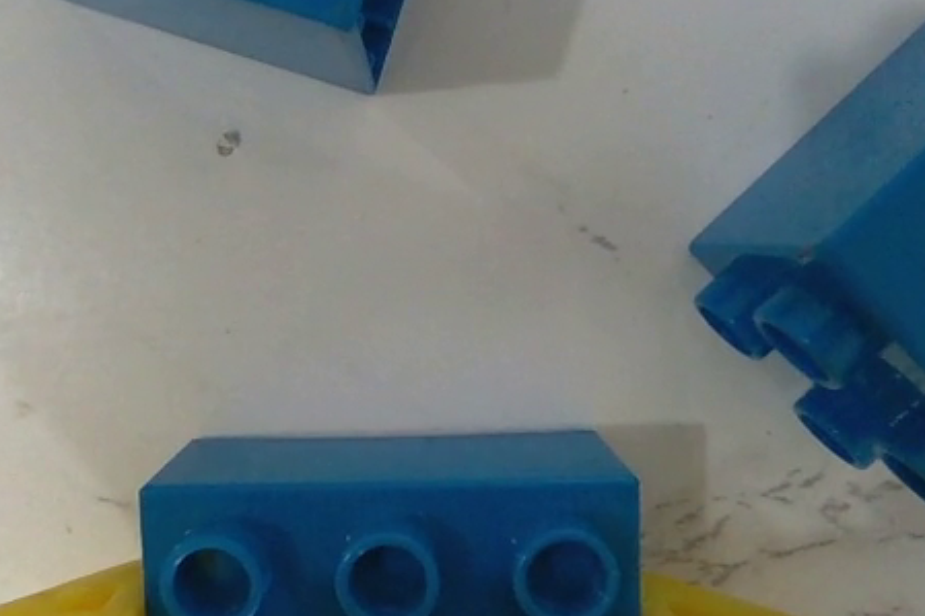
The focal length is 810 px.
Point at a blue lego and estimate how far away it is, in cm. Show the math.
Location: (384, 610)
Edges: (147, 607), (639, 607)
Size in the image = 639 − 147 = 492 px
Real size ≈ 4.7 cm
Distance from the camera = focal length × real size / size in the image = 810 × 4.7 / 492 = 7.7 cm
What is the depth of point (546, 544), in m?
0.073
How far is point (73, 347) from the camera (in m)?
0.096
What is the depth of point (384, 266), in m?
0.094
